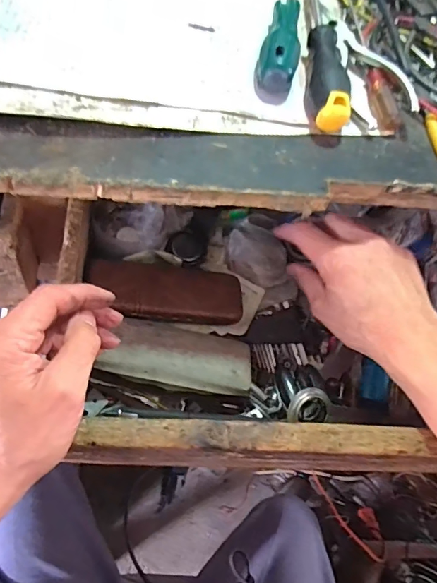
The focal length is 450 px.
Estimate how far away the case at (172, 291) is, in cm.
42.3
